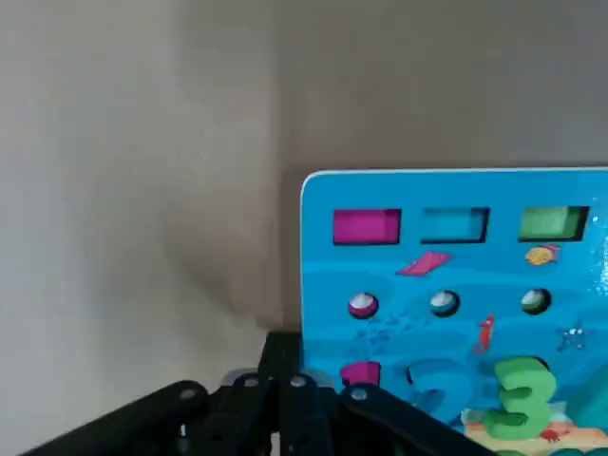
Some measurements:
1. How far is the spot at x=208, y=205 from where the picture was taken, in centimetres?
13.8
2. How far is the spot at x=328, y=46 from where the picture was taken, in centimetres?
12.2
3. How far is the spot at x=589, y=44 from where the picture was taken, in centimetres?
12.3
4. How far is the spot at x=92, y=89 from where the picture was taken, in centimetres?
12.5
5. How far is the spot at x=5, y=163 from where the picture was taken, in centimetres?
13.2
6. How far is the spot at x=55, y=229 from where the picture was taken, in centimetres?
14.0
